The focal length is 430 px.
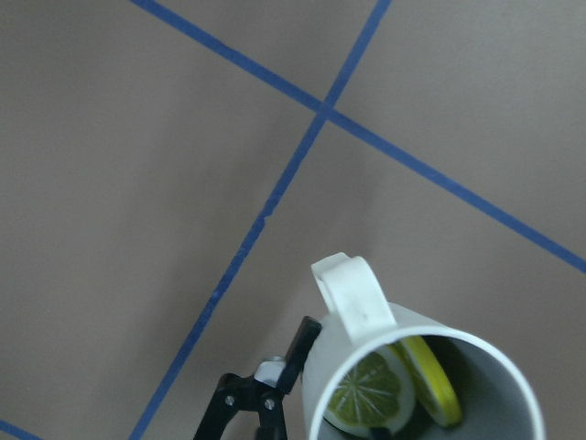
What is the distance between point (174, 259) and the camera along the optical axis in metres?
0.37

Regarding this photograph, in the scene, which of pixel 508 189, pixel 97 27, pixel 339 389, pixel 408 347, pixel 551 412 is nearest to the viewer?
pixel 408 347

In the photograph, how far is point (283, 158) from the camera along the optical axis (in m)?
0.36

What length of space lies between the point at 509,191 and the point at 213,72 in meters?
0.27

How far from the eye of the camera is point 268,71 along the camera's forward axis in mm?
350

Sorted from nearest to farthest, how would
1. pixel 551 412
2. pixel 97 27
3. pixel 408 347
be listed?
pixel 408 347 < pixel 97 27 < pixel 551 412

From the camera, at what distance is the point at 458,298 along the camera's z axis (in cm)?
38.6

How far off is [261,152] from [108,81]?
13.7 cm

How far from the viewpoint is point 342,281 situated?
0.19m

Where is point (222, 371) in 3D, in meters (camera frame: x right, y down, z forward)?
(-0.065, 0.137, 0.392)

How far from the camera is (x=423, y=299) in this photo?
0.39m

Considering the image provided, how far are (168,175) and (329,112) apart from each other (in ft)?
0.48

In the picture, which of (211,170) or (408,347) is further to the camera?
(211,170)

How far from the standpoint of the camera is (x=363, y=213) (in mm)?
371

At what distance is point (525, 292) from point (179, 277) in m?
0.31

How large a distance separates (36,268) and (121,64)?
190mm

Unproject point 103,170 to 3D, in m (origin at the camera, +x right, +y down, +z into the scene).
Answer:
(-0.160, -0.044, 0.360)

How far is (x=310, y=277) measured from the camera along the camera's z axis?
379 mm

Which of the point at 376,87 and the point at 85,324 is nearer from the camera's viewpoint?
the point at 376,87

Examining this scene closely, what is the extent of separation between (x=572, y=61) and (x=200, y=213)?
33.8 cm

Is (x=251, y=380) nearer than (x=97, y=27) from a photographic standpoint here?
Yes

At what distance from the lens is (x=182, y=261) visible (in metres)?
0.37

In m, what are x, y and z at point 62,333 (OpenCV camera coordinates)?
(-0.208, 0.100, 0.382)
